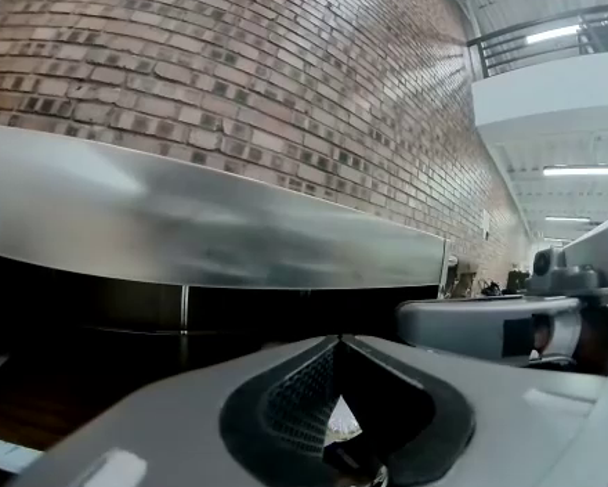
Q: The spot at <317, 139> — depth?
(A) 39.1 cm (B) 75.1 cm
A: B
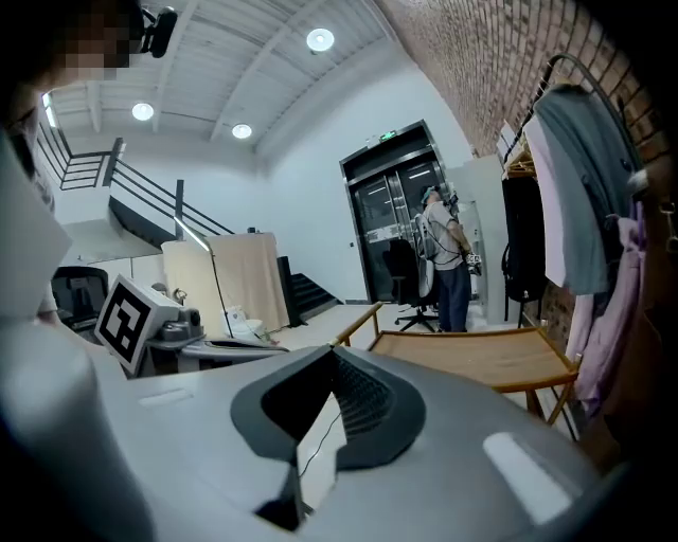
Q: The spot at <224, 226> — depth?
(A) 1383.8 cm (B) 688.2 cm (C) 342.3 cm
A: C
